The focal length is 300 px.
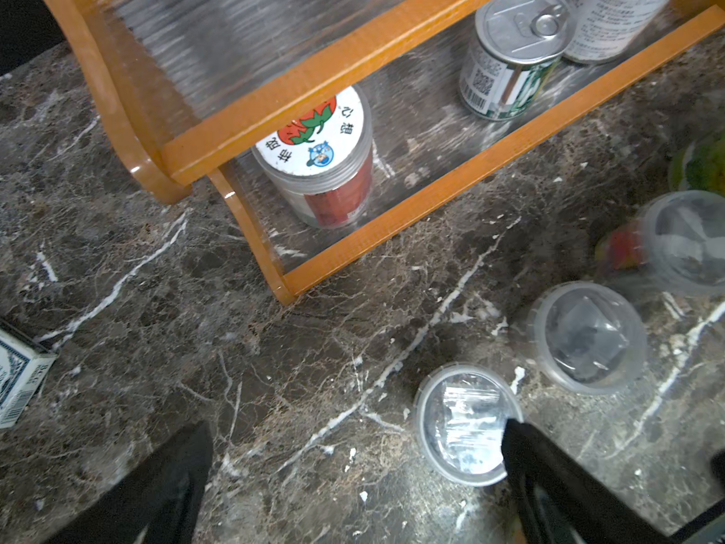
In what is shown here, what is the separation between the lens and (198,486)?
0.296ft

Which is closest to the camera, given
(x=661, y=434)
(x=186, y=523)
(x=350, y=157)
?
(x=186, y=523)

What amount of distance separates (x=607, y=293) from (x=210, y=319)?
318 mm

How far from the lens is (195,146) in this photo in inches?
5.42

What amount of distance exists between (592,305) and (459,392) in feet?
0.349

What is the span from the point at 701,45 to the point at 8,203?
29.10 inches

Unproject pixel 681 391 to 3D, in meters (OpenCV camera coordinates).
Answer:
(0.255, 0.089, 0.252)

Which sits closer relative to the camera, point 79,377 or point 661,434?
point 661,434

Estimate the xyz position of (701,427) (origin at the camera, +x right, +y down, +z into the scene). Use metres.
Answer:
(0.265, 0.113, 0.246)

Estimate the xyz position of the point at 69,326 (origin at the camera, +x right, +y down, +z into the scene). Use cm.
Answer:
(-28.7, 4.9, 29.3)

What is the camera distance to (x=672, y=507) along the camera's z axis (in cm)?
23.8

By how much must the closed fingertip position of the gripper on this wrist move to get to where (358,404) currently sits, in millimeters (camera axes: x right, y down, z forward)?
(-3, 58, 168)

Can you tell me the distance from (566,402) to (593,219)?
153 millimetres

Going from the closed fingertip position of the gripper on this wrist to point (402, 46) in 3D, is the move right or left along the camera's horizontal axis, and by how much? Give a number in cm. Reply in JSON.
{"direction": "right", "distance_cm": 2.1}

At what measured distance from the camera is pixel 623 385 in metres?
0.196

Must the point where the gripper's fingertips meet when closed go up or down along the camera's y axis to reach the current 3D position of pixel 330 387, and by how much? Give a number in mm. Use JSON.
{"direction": "down", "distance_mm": 46}

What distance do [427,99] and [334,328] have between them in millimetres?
237

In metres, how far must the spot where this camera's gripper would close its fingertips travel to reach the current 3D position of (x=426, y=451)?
0.122

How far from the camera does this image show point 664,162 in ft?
0.941

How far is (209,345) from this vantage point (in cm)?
28.1

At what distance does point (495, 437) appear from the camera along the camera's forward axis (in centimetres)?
20.0

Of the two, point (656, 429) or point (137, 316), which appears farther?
point (137, 316)

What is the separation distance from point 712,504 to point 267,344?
36.4 cm

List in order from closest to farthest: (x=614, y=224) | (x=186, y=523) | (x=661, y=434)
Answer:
(x=186, y=523), (x=661, y=434), (x=614, y=224)

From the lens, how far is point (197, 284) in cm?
29.3

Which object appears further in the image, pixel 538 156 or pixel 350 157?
pixel 538 156

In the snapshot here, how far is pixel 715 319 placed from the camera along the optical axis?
0.260 metres
